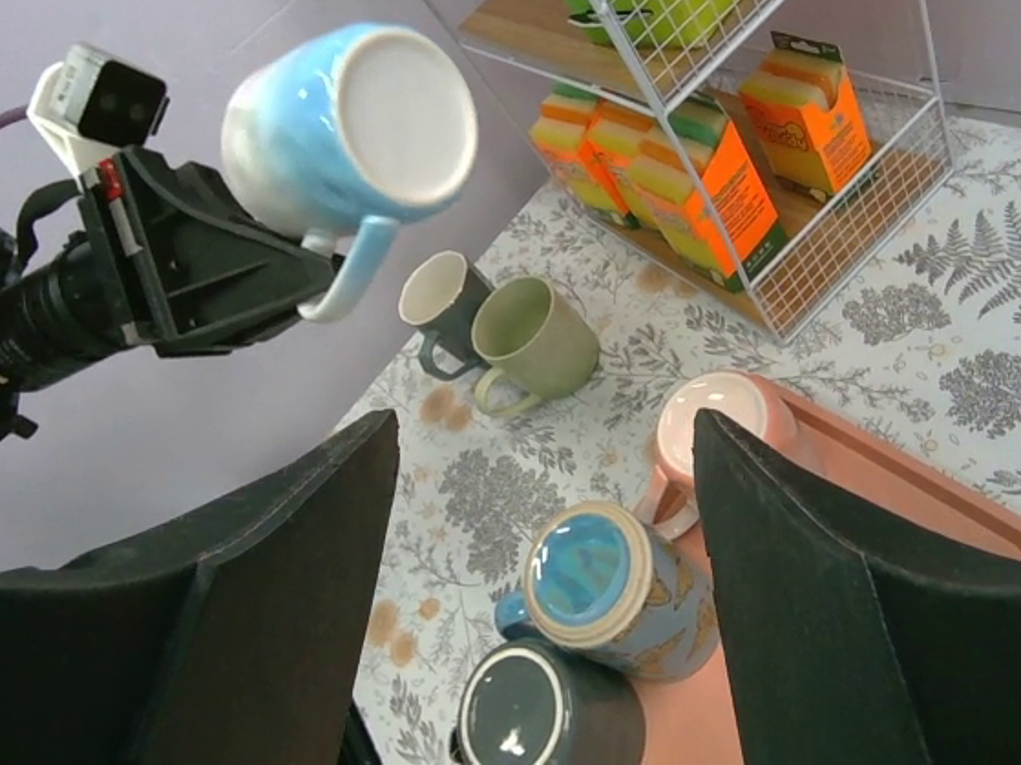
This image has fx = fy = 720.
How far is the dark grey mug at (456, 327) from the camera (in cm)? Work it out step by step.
Physical size ≈ 11.4 cm
Edge pixels: (428, 259), (473, 367)
Size in pixels = sqrt((473 - 428)^2 + (367 - 259)^2) = 117 px
Depth = focal length * physical size / size in pixels = 720 * 11.4 / 117 = 70.2 cm
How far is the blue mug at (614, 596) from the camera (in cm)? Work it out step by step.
Physical size ≈ 7.8 cm
Edge pixels: (596, 659), (637, 521)
Size in pixels = sqrt((637 - 596)^2 + (659 - 521)^2) = 144 px
Depth = focal length * physical size / size in pixels = 720 * 7.8 / 144 = 39.0 cm
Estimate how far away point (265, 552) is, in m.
0.08
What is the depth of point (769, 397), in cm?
42.9
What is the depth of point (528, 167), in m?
0.90
